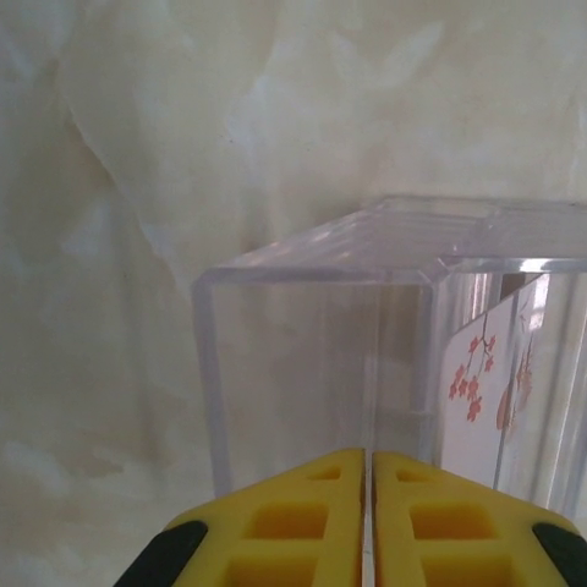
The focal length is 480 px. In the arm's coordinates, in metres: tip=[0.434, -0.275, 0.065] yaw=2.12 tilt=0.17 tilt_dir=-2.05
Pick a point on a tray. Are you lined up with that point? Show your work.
Tray: pixel (290, 368)
Spot straight below the gripper: (384, 366)
Error right in the image ≈ -0.028 m
Error up in the image ≈ -0.002 m
Image right, in the arm's axes = (cos(yaw), sin(yaw)) = (cos(2.12), sin(2.12)) = (-0.522, 0.853)
Image up, in the arm's axes = (-sin(yaw), cos(yaw)) = (-0.853, -0.522)
Move = error right × image right + error up × image up = -0.028 × (-0.522, 0.853) + (-0.002) × (-0.853, -0.522) = (0.016, -0.023) m
New position = tip + move = (0.434, -0.275) + (0.016, -0.023) = (0.450, -0.298) m
Distance to move = √(0.016² + (-0.023)²) = 0.028 m
Lined up (within 0.02 m)? 0.028 ≥ 0.02, so no
